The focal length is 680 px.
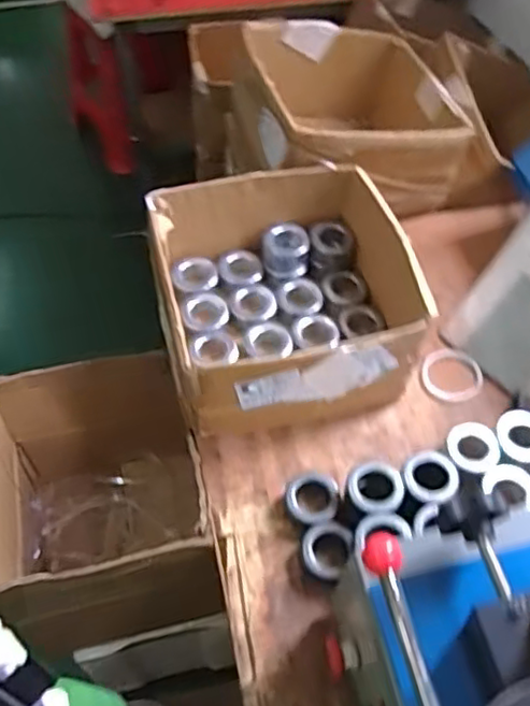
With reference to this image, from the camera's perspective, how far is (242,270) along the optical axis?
41.56 inches

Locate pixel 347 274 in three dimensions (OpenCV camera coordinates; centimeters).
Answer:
(12.7, -11.9, 104.2)

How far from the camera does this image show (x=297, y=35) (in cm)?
122.3

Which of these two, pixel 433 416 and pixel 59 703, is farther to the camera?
pixel 433 416

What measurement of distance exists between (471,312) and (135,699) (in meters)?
0.955

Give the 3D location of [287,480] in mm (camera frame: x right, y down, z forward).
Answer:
(30, 167, 881)

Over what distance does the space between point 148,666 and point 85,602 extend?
415mm

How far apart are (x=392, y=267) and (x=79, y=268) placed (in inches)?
51.64

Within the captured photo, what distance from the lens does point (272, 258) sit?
1053 mm

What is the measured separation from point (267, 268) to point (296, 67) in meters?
0.439

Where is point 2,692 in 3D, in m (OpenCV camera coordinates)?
(-0.137, 0.178, 0.354)

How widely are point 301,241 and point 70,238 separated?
1215 millimetres

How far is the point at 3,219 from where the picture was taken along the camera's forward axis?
6.879 ft

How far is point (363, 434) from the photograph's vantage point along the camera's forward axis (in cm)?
94.2

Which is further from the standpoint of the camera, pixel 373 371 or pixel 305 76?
pixel 305 76

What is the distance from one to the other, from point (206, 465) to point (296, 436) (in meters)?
0.129

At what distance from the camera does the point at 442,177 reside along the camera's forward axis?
1119 millimetres

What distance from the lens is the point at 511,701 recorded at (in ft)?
1.309

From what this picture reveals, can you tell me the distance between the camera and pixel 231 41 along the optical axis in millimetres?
1434

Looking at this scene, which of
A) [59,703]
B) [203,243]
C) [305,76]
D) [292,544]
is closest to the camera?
[59,703]

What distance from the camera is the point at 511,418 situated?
2.998 feet

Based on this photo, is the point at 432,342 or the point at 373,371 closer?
the point at 373,371

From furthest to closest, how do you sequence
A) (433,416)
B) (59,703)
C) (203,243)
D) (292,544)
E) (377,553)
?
(203,243) → (433,416) → (292,544) → (377,553) → (59,703)
